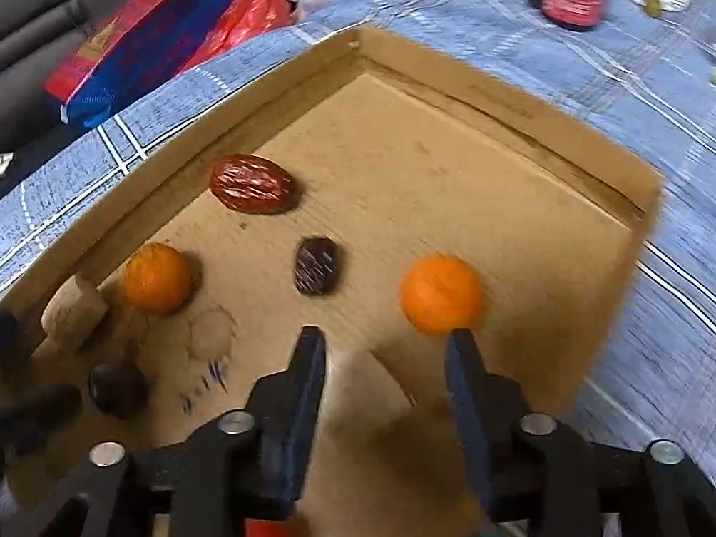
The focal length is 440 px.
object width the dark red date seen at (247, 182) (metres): 0.03
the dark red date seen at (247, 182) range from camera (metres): 0.20
